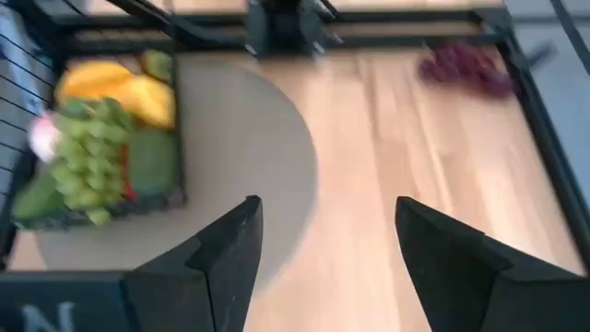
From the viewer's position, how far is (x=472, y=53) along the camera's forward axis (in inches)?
18.86

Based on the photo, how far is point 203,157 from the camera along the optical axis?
16.46 inches

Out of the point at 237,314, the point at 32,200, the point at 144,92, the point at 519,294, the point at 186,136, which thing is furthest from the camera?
the point at 186,136

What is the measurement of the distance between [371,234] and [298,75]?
0.269 metres

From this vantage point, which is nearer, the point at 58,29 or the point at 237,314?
the point at 237,314

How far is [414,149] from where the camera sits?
436 mm

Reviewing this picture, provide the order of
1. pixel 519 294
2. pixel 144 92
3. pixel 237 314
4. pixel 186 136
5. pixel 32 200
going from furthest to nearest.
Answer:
pixel 186 136, pixel 144 92, pixel 32 200, pixel 237 314, pixel 519 294

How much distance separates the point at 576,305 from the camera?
0.143ft

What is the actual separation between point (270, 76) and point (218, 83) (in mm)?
83

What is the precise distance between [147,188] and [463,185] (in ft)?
1.316

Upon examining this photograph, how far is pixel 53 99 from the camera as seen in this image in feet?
1.467

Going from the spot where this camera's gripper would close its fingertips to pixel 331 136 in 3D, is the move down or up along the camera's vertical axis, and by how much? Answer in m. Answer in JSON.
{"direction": "up", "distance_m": 0.060}

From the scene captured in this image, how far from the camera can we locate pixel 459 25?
52.0cm

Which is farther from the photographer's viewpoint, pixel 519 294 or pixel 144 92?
pixel 144 92

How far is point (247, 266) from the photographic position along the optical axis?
89 millimetres

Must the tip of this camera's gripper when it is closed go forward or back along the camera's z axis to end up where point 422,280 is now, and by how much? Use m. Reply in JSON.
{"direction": "back", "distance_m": 0.029}

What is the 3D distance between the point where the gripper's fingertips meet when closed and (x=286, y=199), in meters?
0.292

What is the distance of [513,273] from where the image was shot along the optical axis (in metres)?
0.058

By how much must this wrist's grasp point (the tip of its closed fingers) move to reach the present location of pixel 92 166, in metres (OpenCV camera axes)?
(-0.208, -0.017, 0.182)

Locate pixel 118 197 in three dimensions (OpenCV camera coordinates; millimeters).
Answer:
(-179, 34, 304)

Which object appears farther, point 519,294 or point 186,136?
point 186,136

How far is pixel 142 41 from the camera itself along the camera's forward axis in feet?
1.561

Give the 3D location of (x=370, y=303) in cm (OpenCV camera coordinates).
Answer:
(9.3, 16.6, 35.5)

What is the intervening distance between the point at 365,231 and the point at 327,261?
2.50 inches

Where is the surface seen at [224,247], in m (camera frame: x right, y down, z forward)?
(-0.016, 0.019, 0.069)

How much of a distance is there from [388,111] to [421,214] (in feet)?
1.294

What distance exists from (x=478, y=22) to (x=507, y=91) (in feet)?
0.471
